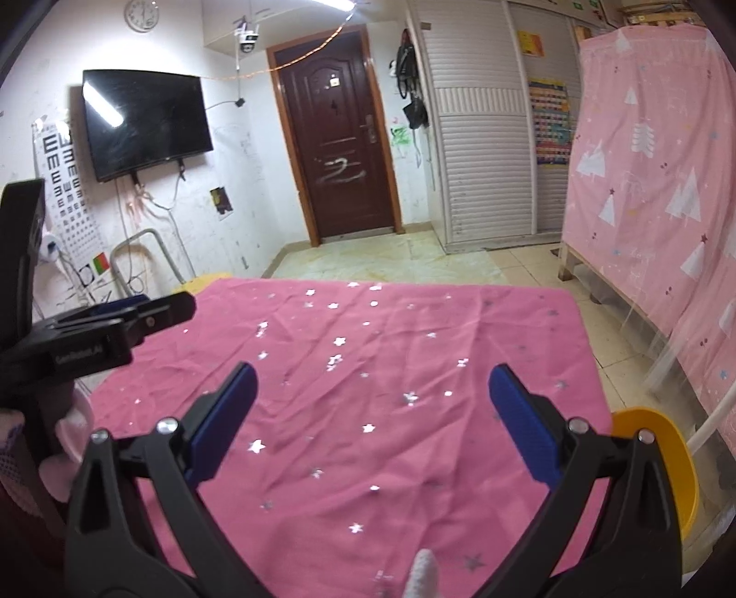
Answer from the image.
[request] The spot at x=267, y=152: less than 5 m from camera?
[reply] yes
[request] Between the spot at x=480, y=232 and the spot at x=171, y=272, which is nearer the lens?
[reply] the spot at x=171, y=272
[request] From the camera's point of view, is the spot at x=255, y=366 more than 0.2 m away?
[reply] yes
